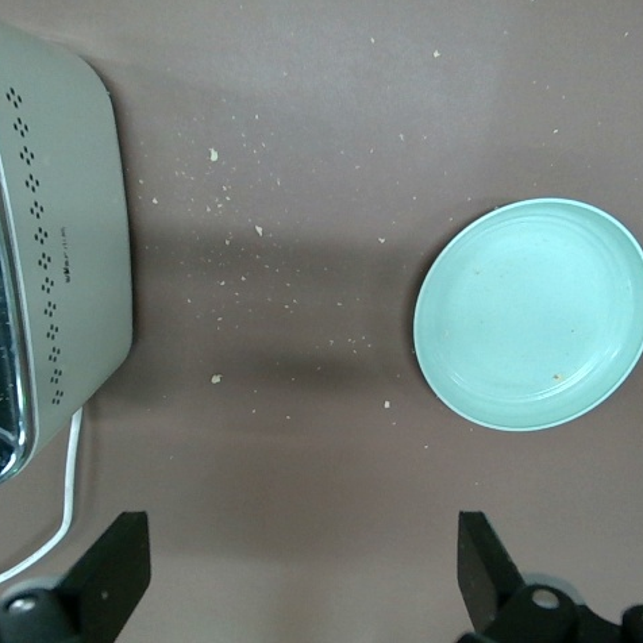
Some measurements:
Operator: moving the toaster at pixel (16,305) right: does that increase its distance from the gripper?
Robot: no
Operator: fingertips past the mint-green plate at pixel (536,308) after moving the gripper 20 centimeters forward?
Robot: no
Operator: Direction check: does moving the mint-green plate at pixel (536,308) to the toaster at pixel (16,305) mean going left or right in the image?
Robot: left
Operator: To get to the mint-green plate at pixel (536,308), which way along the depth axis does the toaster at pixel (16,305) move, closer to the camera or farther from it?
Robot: farther
